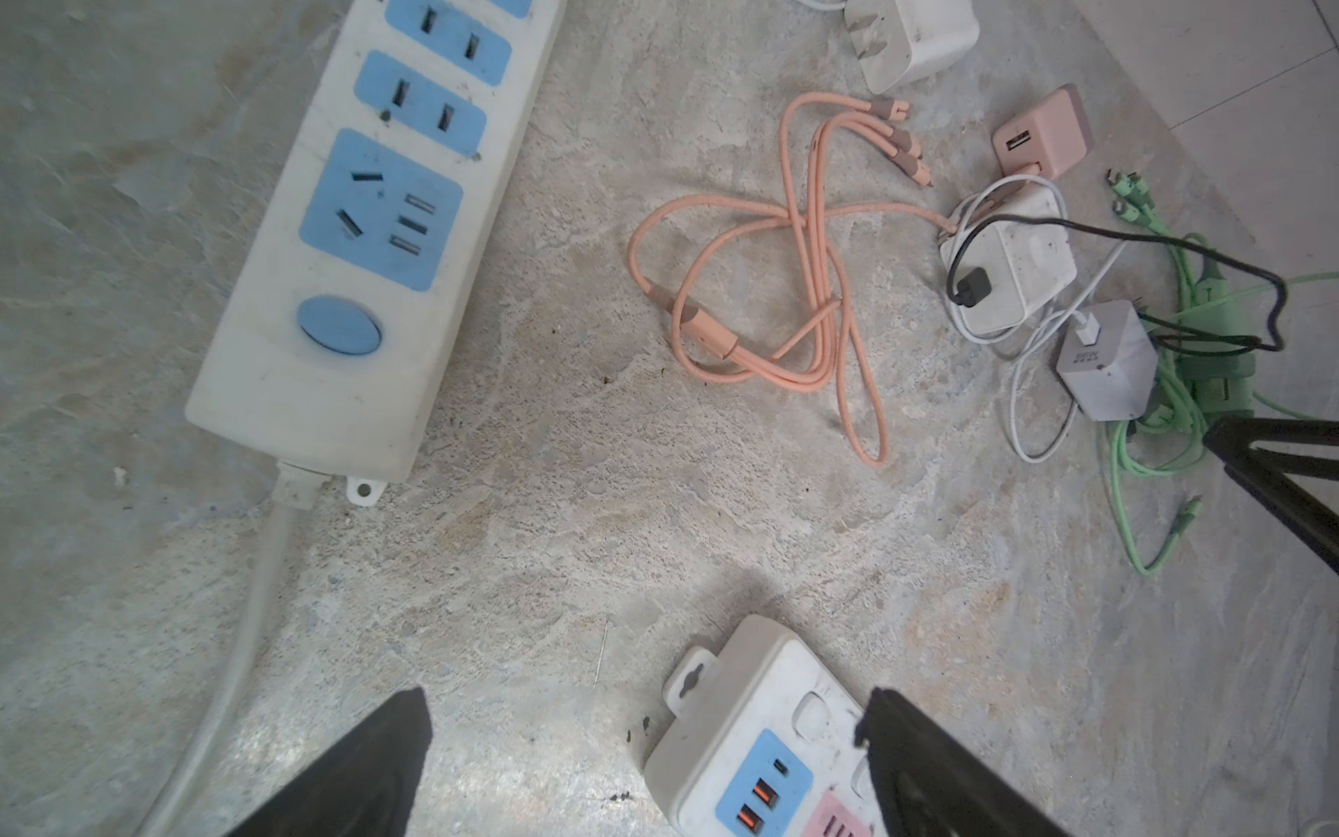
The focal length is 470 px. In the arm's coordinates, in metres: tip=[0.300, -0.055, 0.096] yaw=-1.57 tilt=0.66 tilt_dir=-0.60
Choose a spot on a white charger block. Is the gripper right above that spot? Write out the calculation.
White charger block: at (909, 36)
Spot straight below the gripper: (547, 603)
Offset right in the image ≈ 0.165 m
Offset up in the image ≈ 0.241 m
Image right, in the arm's axes = (cos(yaw), sin(yaw)) = (cos(-1.57), sin(-1.57)) = (0.001, -1.000)
Image up, in the arm's axes = (-sin(yaw), cos(yaw)) = (1.000, 0.001)
Move = offset right × image right + offset up × image up = 0.165 × (0.001, -1.000) + 0.241 × (1.000, 0.001) = (0.241, -0.165) m
Target = tip + move = (0.300, -0.055) + (0.241, -0.165) = (0.541, -0.220) m
Length of the move = √(0.241² + (-0.165)²) = 0.292 m
Lined up (within 0.02 m)? 0.292 ≥ 0.02, so no
